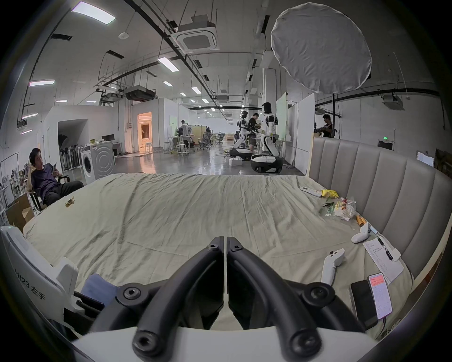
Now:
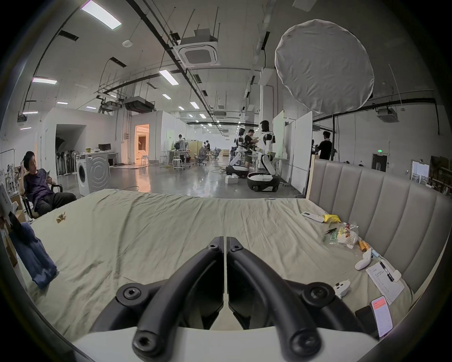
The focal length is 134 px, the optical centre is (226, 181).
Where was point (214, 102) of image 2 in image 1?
[216, 87]
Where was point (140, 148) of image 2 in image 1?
[143, 137]
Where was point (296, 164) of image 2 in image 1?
[299, 146]
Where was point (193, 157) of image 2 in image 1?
[197, 142]
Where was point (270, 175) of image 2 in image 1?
[274, 157]
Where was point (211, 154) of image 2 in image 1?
[215, 138]
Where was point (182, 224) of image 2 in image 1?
[184, 196]
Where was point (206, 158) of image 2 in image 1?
[210, 142]
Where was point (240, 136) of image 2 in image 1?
[243, 119]
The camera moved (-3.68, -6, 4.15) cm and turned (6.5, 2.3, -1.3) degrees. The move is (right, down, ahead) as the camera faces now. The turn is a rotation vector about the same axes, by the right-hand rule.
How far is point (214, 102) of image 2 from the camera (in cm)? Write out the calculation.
In image 1: (216, 87)
Lens distortion: too large to triangulate
Estimated depth ≈ 693.5 cm
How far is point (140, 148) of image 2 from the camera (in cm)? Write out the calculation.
In image 1: (143, 137)
Lens distortion: too large to triangulate
Estimated depth ≈ 618.3 cm
